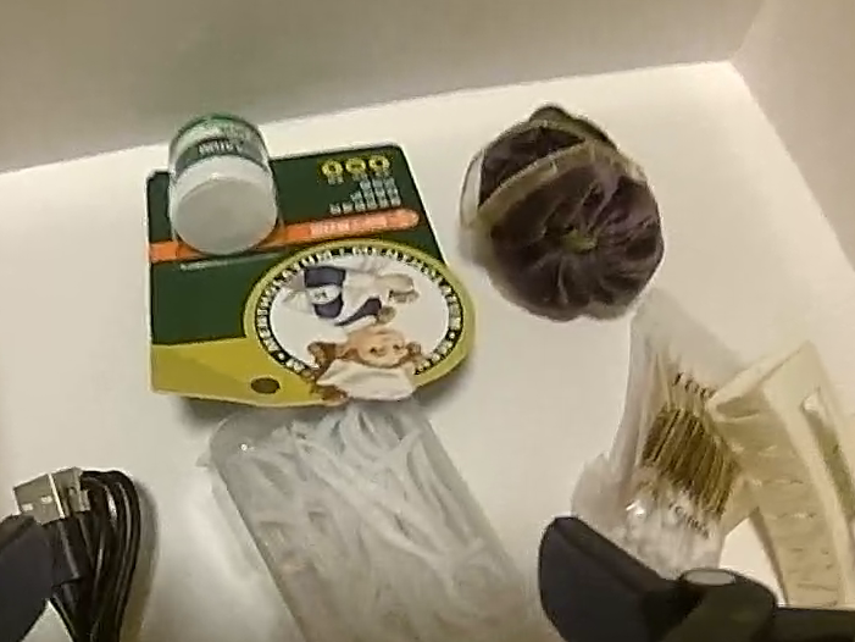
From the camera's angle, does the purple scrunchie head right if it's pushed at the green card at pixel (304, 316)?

No

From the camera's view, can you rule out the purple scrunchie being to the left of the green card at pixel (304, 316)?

Yes

